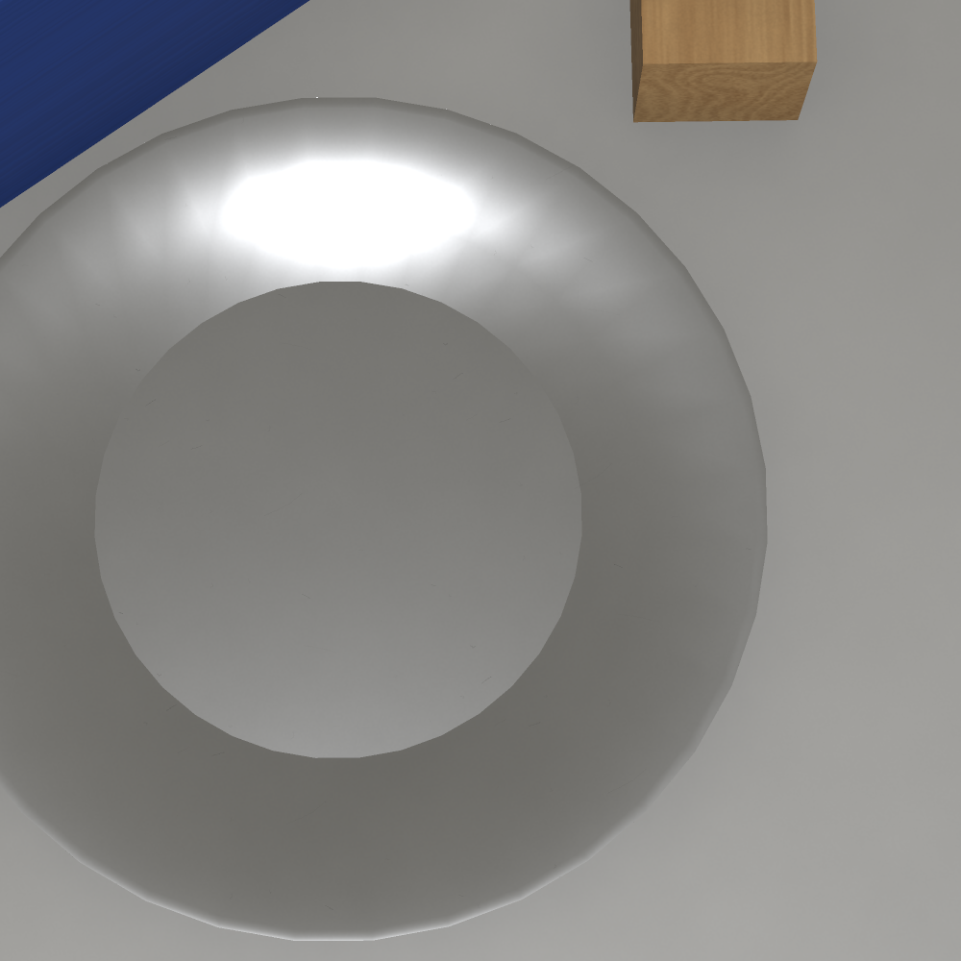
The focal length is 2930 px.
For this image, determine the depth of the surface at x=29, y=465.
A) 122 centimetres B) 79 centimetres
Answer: B
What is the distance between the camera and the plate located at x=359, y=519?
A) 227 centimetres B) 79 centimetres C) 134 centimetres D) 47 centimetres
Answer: B
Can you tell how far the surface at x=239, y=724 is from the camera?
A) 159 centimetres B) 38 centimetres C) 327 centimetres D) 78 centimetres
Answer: D
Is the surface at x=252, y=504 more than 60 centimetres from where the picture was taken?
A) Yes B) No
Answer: A
